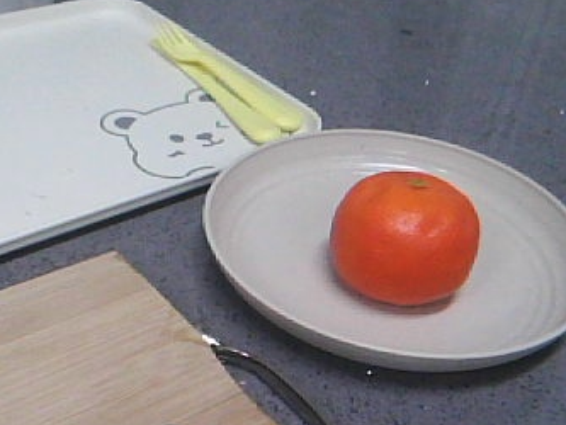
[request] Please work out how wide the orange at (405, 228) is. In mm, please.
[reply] Around 69 mm across.
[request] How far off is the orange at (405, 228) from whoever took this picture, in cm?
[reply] Depth: 38.5 cm.
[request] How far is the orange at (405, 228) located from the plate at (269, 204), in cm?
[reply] Straight line: 11.0 cm.
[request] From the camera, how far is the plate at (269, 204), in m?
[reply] The plate at (269, 204) sits about 0.479 m away.
